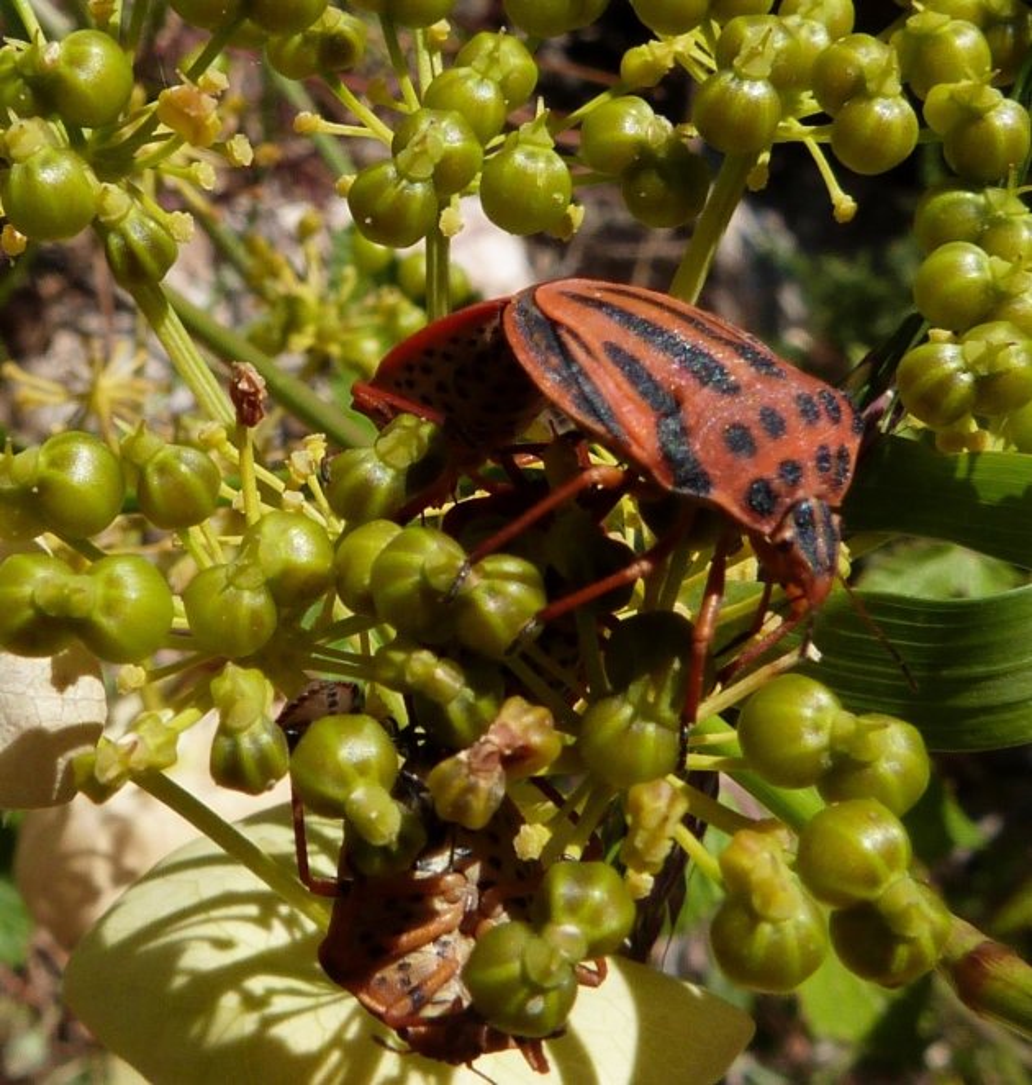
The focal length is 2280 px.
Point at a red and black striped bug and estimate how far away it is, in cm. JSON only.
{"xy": [644, 417], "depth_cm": 5.6}
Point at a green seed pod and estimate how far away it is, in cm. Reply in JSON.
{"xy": [893, 935], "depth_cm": 5.2}
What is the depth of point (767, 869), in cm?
5.2
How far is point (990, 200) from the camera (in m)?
0.062
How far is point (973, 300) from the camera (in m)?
0.060
